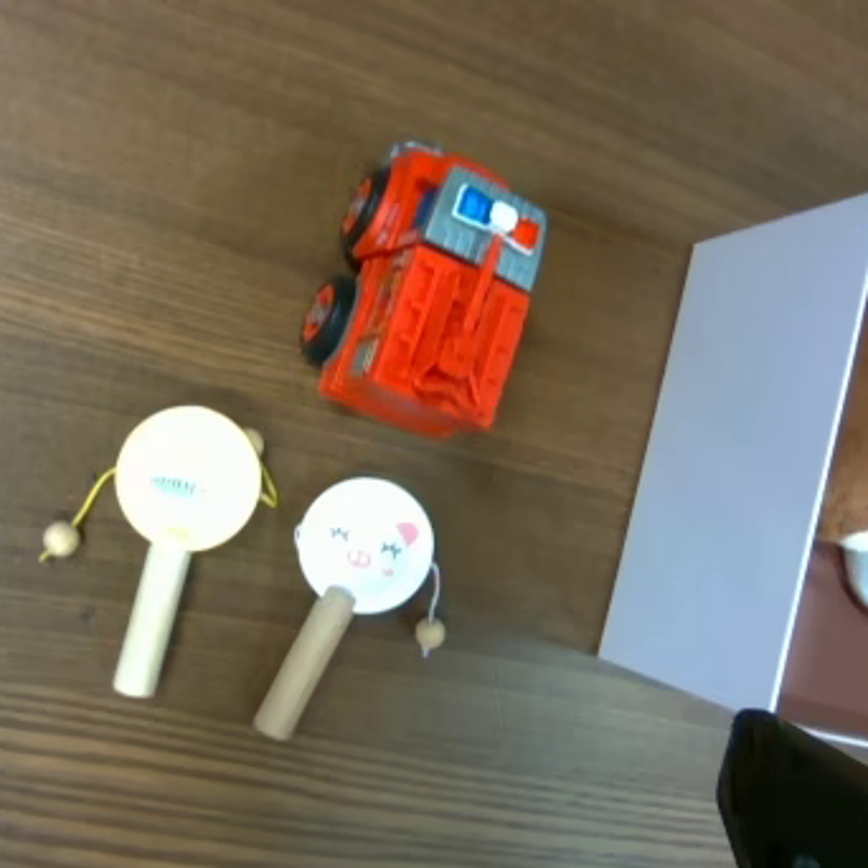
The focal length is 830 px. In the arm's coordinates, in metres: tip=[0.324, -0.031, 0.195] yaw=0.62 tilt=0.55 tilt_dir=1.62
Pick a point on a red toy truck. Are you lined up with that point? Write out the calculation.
Red toy truck: at (412, 328)
Spot straight below the gripper: (147, 552)
Gap right in the picture ≈ 0.073 m
Gap up in the picture ≈ 0.073 m
Picture right, in the arm's axes = (cos(yaw), sin(yaw)) = (cos(0.62), sin(0.62)) = (0.814, 0.581)
Picture up, in the arm's axes = (-sin(yaw), cos(yaw)) = (-0.581, 0.814)
Move = gap right × picture right + gap up × picture up = 0.073 × (0.814, 0.581) + 0.073 × (-0.581, 0.814) = (0.017, 0.102) m
New position = tip + move = (0.324, -0.031) + (0.017, 0.102) = (0.341, 0.071) m
Length of the move = √(0.017² + 0.102²) = 0.103 m
Lined up (within 0.02 m)? 0.103 ≥ 0.02, so no
